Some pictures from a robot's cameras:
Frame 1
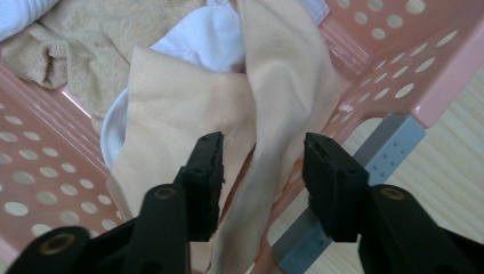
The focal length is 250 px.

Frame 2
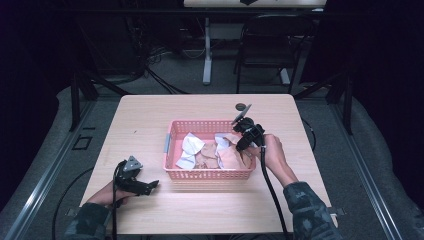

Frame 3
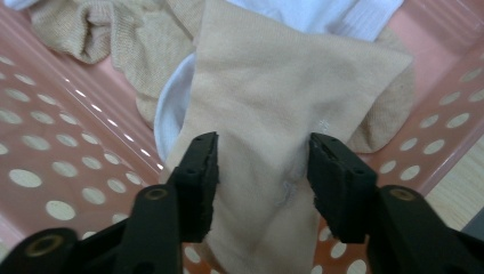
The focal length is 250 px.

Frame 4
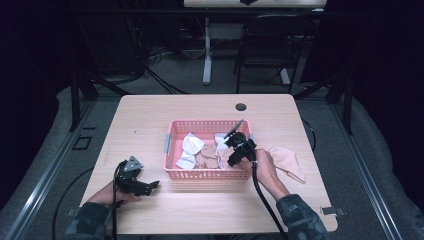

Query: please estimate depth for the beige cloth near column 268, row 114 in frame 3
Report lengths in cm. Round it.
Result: 10
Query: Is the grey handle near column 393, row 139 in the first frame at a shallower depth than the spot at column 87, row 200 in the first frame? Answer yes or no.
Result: yes
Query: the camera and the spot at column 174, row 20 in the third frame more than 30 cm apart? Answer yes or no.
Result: no
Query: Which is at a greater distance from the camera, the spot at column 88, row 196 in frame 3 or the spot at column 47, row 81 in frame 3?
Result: spot at column 47, row 81 in frame 3
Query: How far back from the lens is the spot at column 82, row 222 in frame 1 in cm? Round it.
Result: 13
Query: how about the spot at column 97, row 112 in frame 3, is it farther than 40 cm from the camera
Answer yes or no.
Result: no
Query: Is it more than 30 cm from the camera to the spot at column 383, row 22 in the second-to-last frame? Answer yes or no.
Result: no
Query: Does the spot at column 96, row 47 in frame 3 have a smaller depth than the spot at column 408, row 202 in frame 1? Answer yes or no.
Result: no
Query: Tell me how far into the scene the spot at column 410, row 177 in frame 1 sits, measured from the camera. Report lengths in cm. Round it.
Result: 18
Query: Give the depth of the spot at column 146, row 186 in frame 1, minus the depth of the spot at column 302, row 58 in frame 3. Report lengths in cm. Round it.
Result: 4
